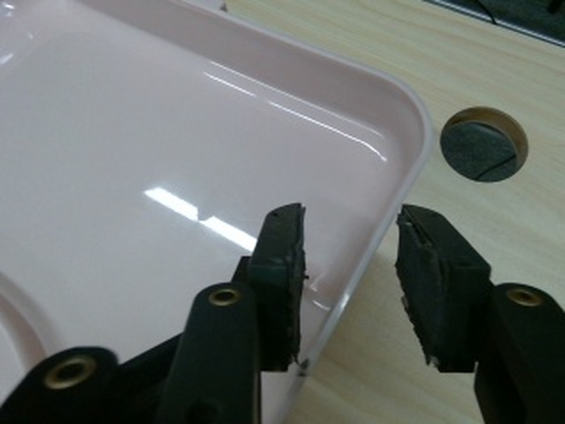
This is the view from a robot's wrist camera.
Relative to the camera, the spot at pixel <500, 177> sits at a depth of 21 centimetres.
The distance of the spot at pixel <530, 230> from the spot at pixel <440, 138> is about 7 centimetres.
From the viewpoint of this photo, the spot at pixel <449, 106> is 23 centimetres away.
The depth of the spot at pixel <468, 234> is 20 centimetres.
As the crow flies, the spot at pixel <449, 106> to the spot at pixel <500, 177> is 5 centimetres.
The camera is separated from the spot at pixel <454, 182> by 21 centimetres.
